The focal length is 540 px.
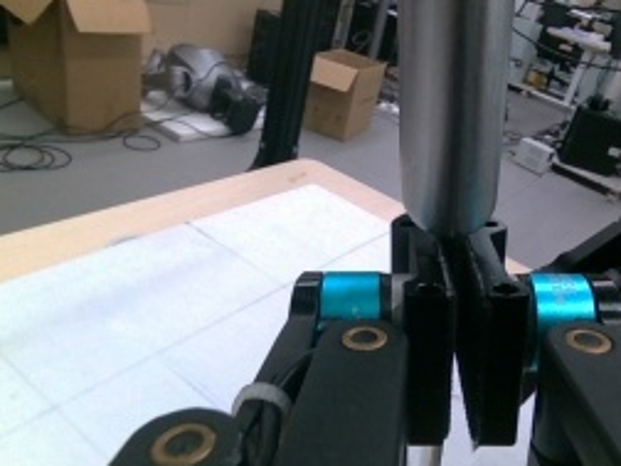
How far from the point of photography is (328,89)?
261.2 centimetres

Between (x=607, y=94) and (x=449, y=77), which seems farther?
(x=607, y=94)

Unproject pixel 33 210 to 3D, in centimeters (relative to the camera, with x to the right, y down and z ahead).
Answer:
(-79.9, -6.6, 170.0)

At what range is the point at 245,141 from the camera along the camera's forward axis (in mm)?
2478

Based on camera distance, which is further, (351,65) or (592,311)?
(351,65)

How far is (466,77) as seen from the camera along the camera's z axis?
0.082 meters

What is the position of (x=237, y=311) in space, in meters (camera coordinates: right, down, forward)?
(-0.056, 0.064, 0.448)

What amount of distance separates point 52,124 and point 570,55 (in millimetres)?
4114

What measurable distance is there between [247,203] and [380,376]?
22.93 inches

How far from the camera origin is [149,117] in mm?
2364

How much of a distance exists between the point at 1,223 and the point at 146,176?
20.10 inches

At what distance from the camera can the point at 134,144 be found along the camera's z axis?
7.312 feet

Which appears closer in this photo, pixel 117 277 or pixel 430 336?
pixel 430 336

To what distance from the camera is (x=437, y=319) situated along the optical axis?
7.7 centimetres

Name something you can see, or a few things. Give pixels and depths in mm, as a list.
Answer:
- handle (449,70): 82 mm

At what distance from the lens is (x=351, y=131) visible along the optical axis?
9.100 ft

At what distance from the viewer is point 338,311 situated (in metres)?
0.084

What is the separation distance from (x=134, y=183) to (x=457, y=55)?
6.472 ft
